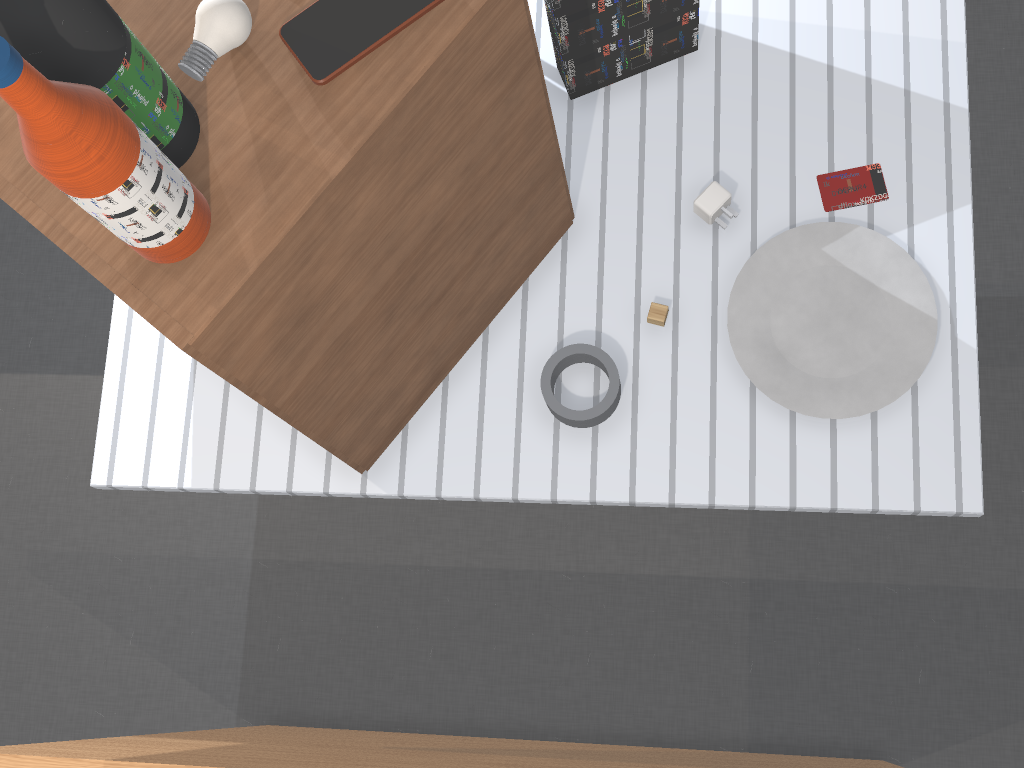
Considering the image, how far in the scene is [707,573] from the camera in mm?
2499

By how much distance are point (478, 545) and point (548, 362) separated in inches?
39.44

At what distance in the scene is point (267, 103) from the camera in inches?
44.13

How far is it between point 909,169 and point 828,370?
0.986 feet

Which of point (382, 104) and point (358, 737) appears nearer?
point (382, 104)

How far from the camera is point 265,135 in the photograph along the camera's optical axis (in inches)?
43.85

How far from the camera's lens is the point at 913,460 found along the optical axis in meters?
1.600

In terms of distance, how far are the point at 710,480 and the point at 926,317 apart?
0.348 m

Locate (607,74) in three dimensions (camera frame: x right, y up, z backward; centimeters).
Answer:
(13.2, 42.7, -174.3)

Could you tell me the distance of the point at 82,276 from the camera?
2827mm

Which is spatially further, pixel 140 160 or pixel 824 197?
pixel 824 197

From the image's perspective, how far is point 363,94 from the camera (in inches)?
43.74

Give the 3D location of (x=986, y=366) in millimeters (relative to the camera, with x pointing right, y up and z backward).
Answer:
(948, 35, -2525)

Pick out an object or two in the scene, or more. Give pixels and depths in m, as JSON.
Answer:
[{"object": "bulb", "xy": [215, 34], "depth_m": 1.099}, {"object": "charger", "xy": [714, 204], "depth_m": 1.673}]

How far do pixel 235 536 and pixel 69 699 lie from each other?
0.472 metres

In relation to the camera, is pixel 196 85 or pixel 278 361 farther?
pixel 278 361

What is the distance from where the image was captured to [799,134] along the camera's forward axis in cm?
172.2

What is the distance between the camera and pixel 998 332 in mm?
2538
